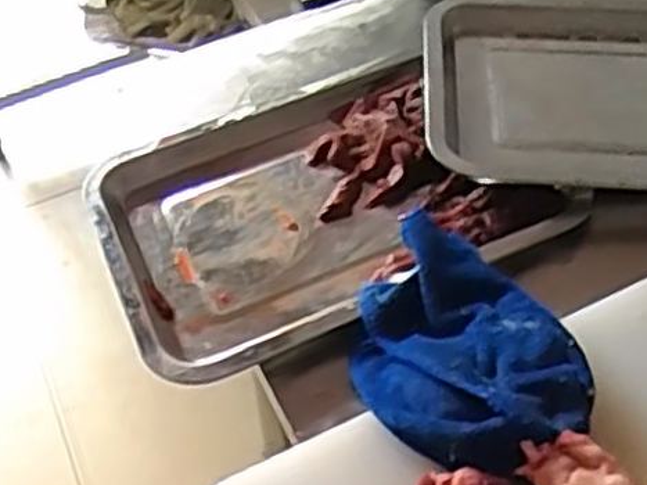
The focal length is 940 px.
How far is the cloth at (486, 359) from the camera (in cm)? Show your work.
Opposite edges: (366, 286), (551, 440)
Actual size ~ 13.6 cm
Size in pixels = sqrt((551 - 366)**2 + (440 - 286)**2) = 241 px
Depth = focal length * actual size / size in pixels = 940 * 13.6 / 241 = 53.0 cm
